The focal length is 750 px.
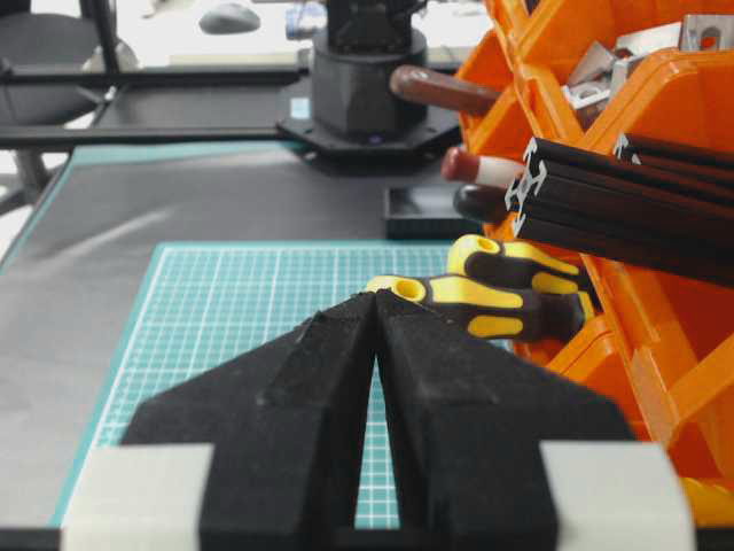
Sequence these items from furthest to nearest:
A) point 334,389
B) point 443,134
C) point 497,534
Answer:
1. point 443,134
2. point 334,389
3. point 497,534

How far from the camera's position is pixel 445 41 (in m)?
0.95

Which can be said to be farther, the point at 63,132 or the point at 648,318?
the point at 63,132

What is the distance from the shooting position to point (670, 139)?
0.22m

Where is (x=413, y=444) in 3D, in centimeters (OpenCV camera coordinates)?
(0.7, 2.1, 9.8)

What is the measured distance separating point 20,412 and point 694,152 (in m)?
0.43

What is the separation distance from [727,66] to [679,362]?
9.0 centimetres

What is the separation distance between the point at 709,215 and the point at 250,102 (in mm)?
692

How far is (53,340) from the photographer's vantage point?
21.14 inches

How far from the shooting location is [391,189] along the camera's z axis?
649 mm

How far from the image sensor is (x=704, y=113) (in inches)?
8.49

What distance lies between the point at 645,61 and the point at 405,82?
25.9cm

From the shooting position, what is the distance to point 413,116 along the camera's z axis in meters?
0.73

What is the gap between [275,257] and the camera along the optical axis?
2.000 ft

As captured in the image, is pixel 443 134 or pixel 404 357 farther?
pixel 443 134

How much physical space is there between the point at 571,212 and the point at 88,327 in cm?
44.6

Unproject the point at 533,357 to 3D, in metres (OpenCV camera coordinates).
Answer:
(0.070, 0.029, 0.307)

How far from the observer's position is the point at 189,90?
84.9cm

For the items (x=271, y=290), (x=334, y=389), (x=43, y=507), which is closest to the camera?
(x=334, y=389)

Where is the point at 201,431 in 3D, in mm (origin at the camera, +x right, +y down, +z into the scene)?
(-18, 16, 81)

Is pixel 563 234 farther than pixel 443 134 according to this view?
No

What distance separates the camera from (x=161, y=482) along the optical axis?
2.88 inches

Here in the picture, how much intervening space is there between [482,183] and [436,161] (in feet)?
1.10
